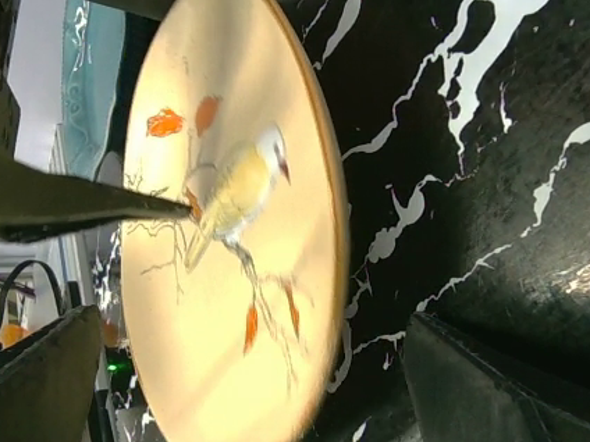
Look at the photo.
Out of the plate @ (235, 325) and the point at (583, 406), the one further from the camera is the plate @ (235, 325).
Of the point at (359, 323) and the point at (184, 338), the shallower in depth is the point at (359, 323).
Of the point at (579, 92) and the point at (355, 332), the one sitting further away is the point at (355, 332).
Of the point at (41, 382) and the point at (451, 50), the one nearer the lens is the point at (41, 382).
